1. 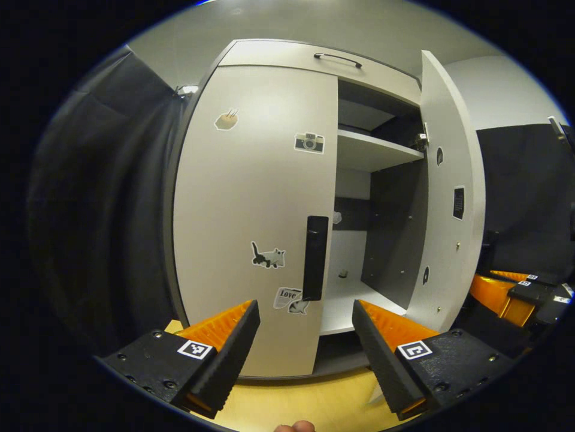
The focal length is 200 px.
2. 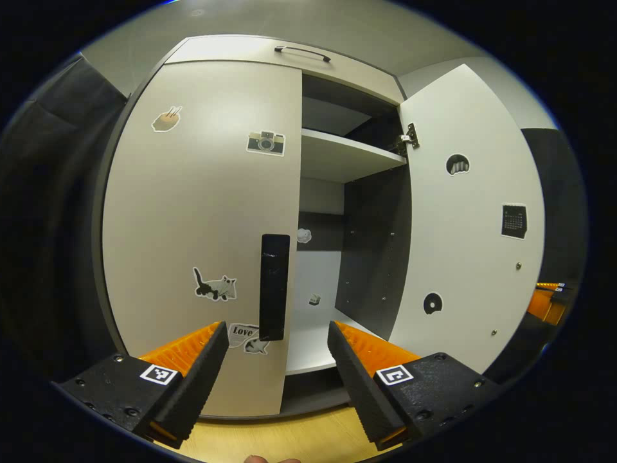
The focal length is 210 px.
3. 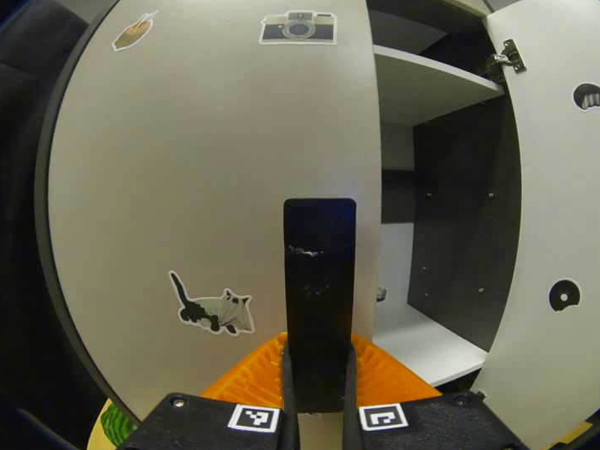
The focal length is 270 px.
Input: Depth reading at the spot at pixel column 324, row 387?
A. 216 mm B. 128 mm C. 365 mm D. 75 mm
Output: B.
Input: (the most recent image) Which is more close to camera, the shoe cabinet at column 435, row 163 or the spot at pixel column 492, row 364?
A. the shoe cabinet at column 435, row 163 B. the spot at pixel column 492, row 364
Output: B.
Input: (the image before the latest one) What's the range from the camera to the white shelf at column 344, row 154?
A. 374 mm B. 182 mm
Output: A.
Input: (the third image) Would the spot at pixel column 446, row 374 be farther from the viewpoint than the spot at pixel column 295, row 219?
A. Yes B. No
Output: A.
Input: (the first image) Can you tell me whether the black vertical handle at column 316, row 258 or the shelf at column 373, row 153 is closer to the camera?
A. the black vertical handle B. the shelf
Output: A.
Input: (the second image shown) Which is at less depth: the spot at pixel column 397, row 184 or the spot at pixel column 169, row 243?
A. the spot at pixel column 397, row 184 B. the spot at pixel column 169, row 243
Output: B.
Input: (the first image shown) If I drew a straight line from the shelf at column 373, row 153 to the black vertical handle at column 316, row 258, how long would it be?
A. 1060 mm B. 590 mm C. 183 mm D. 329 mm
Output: D.
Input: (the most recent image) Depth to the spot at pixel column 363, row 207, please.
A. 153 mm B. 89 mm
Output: A.
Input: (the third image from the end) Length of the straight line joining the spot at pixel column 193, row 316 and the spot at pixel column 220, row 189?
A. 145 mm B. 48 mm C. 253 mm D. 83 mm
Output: C.
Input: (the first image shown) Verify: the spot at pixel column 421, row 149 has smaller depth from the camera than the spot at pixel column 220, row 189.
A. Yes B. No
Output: B.
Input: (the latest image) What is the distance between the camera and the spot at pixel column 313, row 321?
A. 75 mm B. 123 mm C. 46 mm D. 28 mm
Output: B.
